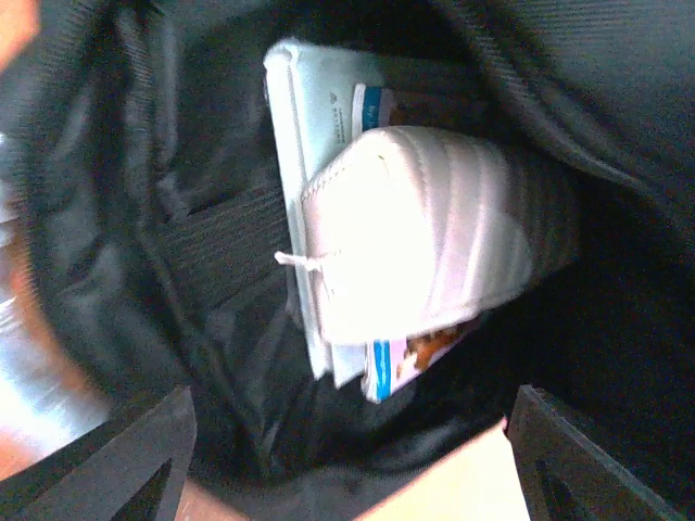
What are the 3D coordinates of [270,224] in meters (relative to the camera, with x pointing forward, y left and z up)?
(0.186, 0.034, 0.016)

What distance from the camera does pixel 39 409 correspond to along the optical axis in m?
0.138

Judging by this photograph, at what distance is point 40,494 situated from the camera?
0.179 ft

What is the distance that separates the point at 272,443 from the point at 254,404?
2.1 cm

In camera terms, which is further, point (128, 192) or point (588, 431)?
point (128, 192)

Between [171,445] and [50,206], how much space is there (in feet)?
0.300

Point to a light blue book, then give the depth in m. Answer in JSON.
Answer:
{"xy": [299, 141], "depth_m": 0.176}

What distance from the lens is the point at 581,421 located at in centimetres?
7.5

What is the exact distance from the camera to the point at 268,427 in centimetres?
19.6

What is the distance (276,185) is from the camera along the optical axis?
0.609ft

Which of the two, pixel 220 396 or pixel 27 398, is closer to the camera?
pixel 27 398

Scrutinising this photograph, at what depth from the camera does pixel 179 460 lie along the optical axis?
91 mm

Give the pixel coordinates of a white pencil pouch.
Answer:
[434,233]

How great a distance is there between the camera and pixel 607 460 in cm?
6.3

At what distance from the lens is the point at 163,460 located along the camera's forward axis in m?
0.083

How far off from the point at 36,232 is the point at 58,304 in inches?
0.91

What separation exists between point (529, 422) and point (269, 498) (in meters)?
0.133

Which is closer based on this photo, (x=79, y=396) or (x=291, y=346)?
(x=79, y=396)

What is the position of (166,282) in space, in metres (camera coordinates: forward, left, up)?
(0.160, 0.069, -0.009)
